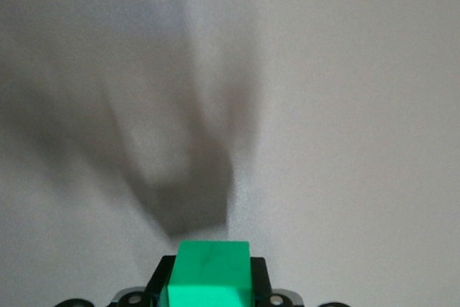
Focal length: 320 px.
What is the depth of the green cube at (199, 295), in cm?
12.8
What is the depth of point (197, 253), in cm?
14.6
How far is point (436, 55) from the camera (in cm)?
16.6
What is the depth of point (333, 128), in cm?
17.4
